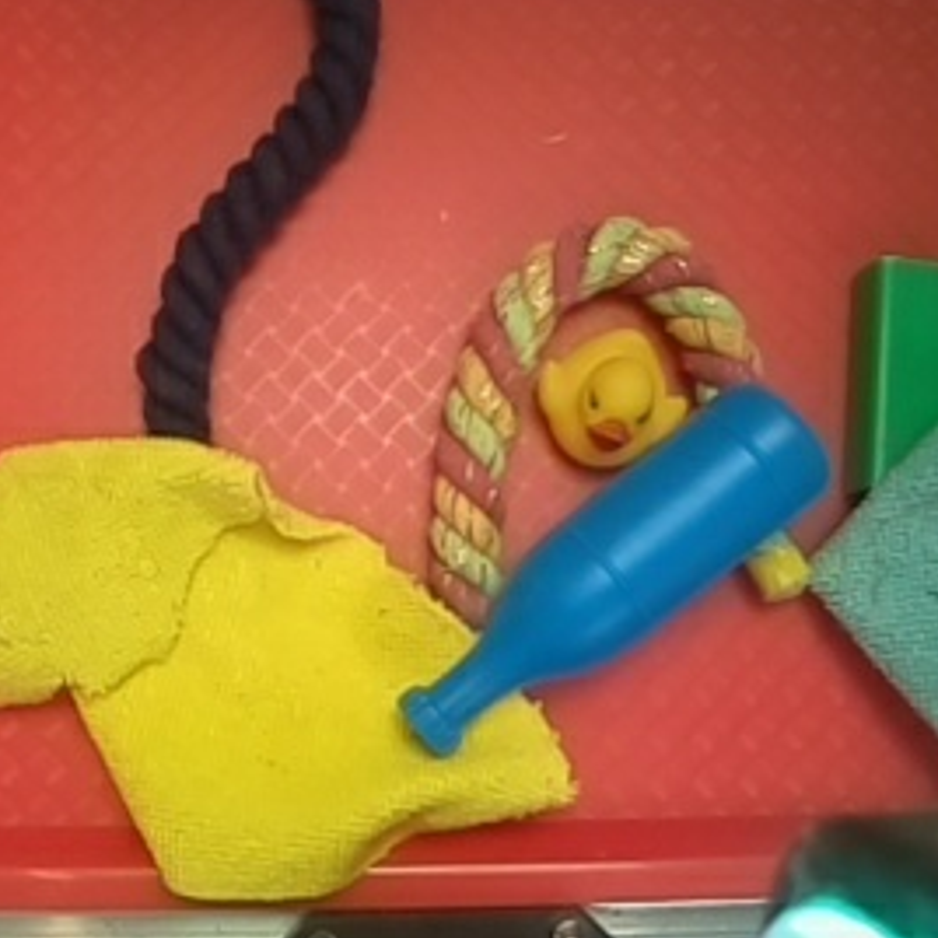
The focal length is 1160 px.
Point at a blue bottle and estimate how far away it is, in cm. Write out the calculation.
Pixel: (677, 523)
Endpoints: (420, 738), (801, 419)
Span in the image = √((801 − 420)² + (738 − 419)²) = 497 px
True span ≈ 11.5 cm
Depth = focal length × true span ÷ span in the image = 1160 × 11.5 ÷ 497 = 26.8 cm
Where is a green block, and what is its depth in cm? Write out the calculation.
Pixel: (918, 313)
Endpoints: (912, 448), (921, 259)
Span in the image = √((921 − 912)² + (448 − 259)²) = 189 px
True span ≈ 5.0 cm
Depth = focal length × true span ÷ span in the image = 1160 × 5.0 ÷ 189 = 30.7 cm
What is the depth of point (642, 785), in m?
0.293
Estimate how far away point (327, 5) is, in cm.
30.2
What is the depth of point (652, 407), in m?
0.292
